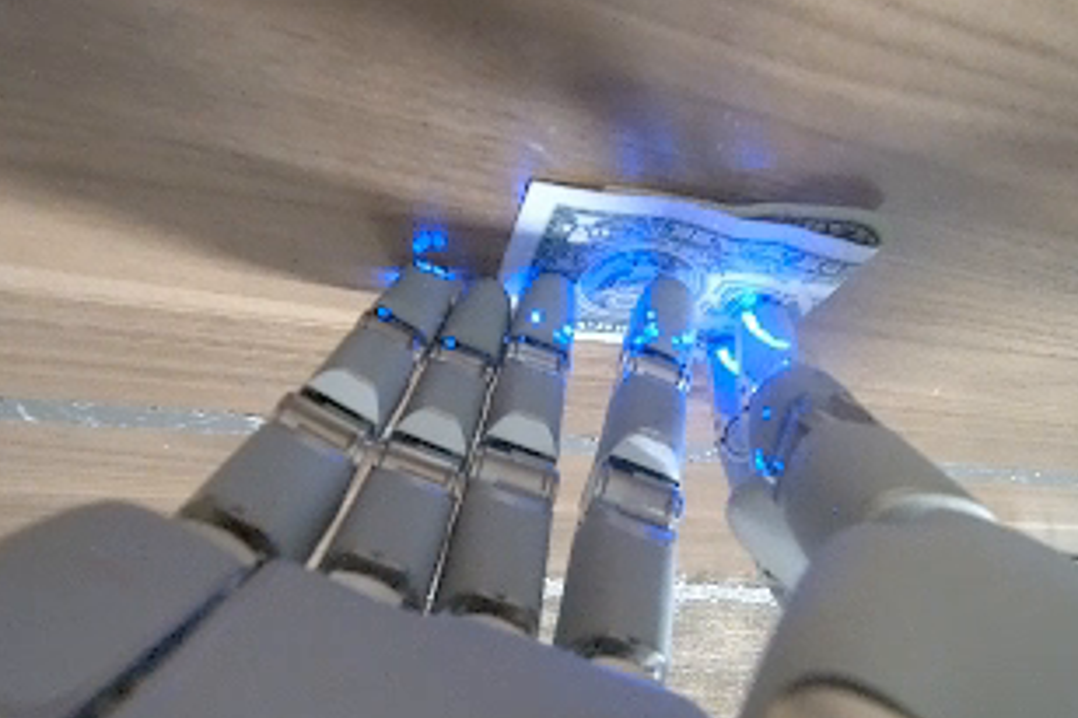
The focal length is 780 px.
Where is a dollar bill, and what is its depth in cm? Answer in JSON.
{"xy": [614, 236], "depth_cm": 16.8}
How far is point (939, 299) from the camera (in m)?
0.21
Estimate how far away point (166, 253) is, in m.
0.17
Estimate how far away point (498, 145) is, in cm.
14.6
